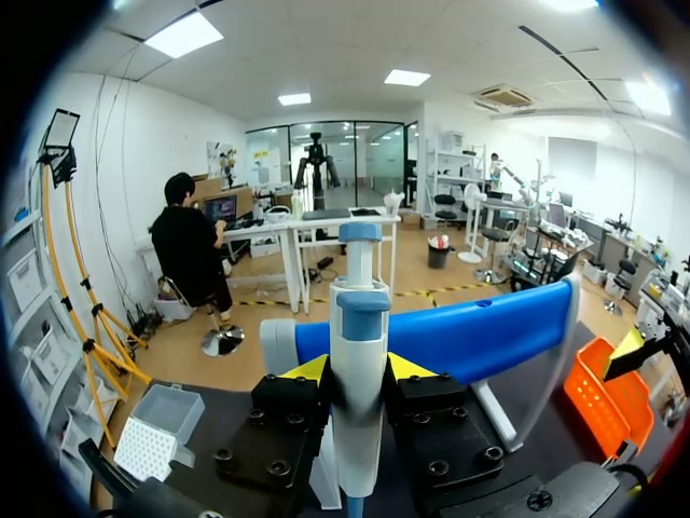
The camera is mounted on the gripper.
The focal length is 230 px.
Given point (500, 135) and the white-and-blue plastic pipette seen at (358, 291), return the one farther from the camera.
point (500, 135)
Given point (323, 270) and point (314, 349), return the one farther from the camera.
point (323, 270)
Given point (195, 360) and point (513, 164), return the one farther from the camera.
point (513, 164)
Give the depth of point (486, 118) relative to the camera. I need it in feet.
roughly 11.8 ft
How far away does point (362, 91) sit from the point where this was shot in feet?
roughly 10.8 ft
